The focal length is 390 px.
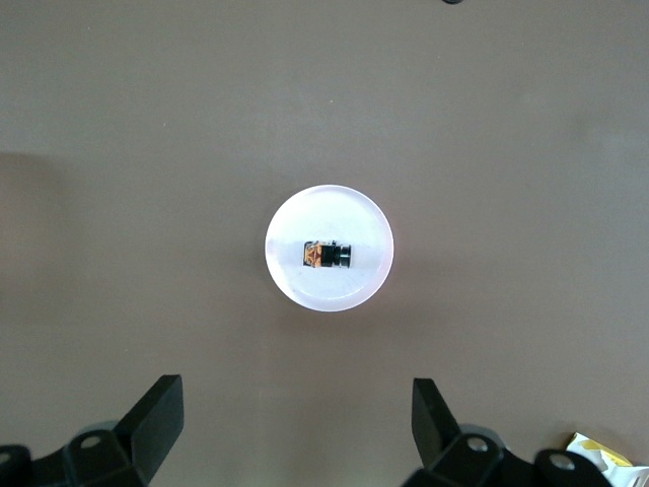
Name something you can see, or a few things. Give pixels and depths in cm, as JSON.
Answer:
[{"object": "pink plate", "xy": [345, 294], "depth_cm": 58.8}]

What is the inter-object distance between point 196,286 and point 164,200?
0.14 meters

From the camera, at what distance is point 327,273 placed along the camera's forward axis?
58.4 centimetres

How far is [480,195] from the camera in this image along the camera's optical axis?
0.57 metres

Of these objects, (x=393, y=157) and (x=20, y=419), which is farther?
(x=20, y=419)

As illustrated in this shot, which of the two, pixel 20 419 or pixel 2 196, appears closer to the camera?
pixel 2 196

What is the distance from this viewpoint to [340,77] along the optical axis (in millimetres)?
544

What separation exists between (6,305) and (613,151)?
3.060 feet

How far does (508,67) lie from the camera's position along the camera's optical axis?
1.772 feet

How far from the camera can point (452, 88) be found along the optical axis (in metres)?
0.55

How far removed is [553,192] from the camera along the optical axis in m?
0.57

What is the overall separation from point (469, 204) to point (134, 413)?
0.54 m

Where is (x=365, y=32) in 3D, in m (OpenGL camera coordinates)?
(0.053, 0.291, -0.535)

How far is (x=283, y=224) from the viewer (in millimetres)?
571

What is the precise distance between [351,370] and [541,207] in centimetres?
37.5

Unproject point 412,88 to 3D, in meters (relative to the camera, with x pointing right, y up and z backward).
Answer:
(0.119, 0.218, -0.546)

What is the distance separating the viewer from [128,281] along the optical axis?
59.2 cm
